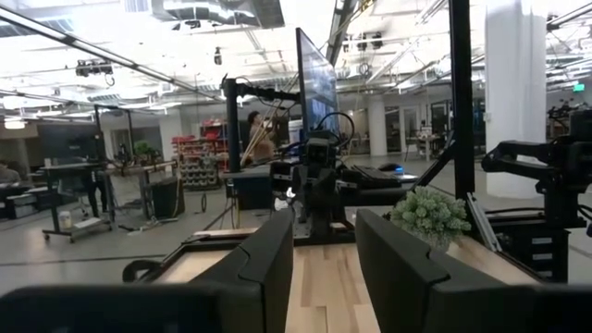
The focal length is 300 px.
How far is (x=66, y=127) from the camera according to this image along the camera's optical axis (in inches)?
151.33

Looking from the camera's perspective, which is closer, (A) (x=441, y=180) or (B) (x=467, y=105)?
(B) (x=467, y=105)

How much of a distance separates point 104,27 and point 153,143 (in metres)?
1.757

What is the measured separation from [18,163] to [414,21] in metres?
5.948

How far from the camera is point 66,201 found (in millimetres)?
3722

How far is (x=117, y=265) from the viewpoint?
8.305ft

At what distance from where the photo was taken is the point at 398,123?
497.6 centimetres

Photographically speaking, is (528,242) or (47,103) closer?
(528,242)

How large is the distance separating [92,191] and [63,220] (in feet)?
1.735

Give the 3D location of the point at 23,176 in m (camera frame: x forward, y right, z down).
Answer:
(3.988, -3.704, 0.089)

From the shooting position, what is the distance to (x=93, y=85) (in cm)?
470.1

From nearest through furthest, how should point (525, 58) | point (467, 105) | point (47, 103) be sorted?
point (467, 105) → point (525, 58) → point (47, 103)

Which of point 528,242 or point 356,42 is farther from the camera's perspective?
point 356,42

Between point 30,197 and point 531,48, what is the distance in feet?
20.853

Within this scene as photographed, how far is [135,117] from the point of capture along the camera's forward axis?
15.545 feet

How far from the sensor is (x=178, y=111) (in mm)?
5020

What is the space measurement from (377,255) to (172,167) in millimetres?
4882

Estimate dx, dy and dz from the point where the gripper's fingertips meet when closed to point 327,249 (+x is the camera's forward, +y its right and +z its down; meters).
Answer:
(0.461, 0.046, 0.133)

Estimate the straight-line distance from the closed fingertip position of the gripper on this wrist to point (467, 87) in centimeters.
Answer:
70.6

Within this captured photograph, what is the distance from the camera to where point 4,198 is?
382.2cm

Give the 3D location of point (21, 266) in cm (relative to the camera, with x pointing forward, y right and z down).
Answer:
(262.6, -245.2, 86.2)

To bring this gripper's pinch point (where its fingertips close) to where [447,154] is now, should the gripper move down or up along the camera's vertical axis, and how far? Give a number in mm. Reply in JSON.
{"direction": "up", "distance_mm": 54}

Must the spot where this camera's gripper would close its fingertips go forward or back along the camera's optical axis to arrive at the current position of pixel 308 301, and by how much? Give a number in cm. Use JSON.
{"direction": "forward", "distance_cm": 30.4}

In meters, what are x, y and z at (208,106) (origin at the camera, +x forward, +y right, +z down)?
(5.084, -1.530, -1.067)

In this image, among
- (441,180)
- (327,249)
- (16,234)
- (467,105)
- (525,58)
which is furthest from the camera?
(16,234)

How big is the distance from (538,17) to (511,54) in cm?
45.6

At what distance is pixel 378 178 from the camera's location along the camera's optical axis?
108.5 centimetres
